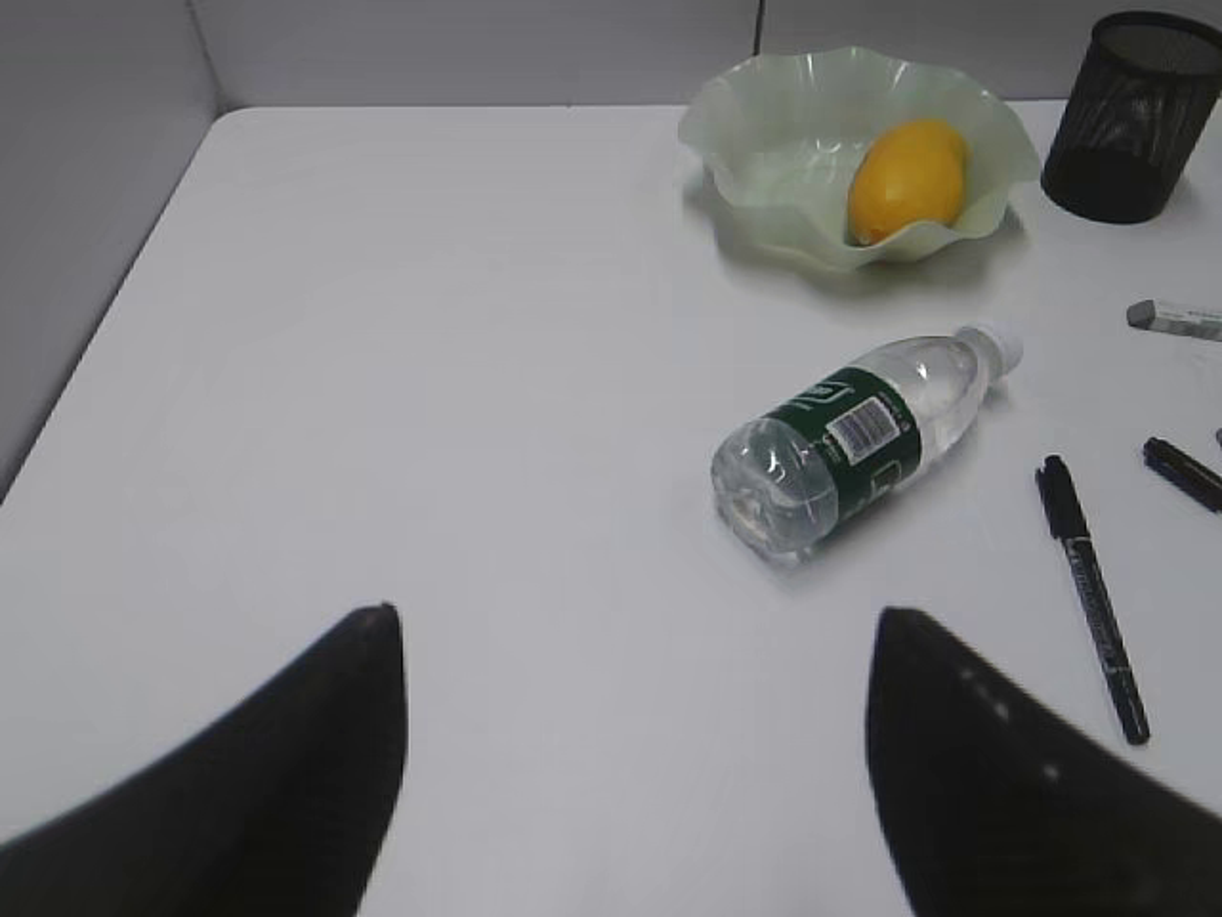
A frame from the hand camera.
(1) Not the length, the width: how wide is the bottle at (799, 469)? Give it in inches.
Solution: Around 2.2 inches, I'd say.
